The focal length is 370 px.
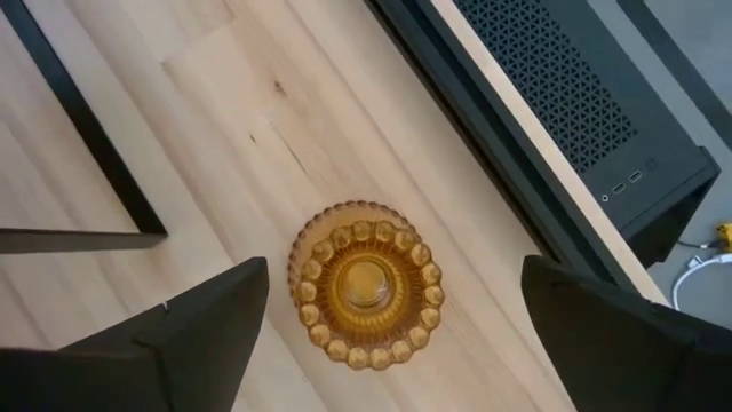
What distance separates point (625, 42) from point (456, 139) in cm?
126.6

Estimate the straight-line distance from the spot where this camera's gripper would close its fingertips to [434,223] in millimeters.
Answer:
87

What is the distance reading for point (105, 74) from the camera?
19.0cm

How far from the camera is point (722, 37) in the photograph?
44.41 inches

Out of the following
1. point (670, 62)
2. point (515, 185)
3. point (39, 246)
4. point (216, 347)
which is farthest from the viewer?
point (670, 62)

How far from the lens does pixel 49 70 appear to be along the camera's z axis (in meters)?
0.189

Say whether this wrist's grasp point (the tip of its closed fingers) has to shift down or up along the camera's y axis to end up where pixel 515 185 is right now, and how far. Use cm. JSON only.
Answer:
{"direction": "up", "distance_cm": 2.9}

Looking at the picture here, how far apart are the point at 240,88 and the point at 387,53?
0.080 m

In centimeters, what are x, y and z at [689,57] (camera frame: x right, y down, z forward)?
(99.1, -45.6, 111.6)

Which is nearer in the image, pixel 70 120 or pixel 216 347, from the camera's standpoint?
pixel 216 347

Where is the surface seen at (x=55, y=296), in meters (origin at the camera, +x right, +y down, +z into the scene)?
(-0.149, 0.043, 0.178)

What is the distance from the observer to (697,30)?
112.7 centimetres

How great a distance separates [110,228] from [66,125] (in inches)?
2.29

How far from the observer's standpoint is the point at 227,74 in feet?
0.636

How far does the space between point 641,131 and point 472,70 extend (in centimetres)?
30.1

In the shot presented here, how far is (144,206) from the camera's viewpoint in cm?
18.5

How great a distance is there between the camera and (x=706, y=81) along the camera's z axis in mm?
1111

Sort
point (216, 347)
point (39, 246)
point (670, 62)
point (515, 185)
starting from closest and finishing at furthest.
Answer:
point (216, 347)
point (39, 246)
point (515, 185)
point (670, 62)

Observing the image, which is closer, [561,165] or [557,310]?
[557,310]

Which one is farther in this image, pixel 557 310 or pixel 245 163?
pixel 245 163

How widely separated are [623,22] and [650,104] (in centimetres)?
100.4

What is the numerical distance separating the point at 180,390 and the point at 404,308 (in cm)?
9.4

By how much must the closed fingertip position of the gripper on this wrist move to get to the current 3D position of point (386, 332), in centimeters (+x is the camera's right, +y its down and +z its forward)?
(-0.2, 2.9, 3.3)

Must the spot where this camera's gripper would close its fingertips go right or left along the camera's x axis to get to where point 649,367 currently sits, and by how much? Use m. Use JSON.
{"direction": "right", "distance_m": 0.040}

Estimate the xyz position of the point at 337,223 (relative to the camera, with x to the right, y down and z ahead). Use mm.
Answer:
(-12, 8, 183)

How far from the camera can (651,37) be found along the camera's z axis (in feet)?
3.666

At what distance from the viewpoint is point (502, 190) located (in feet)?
0.626
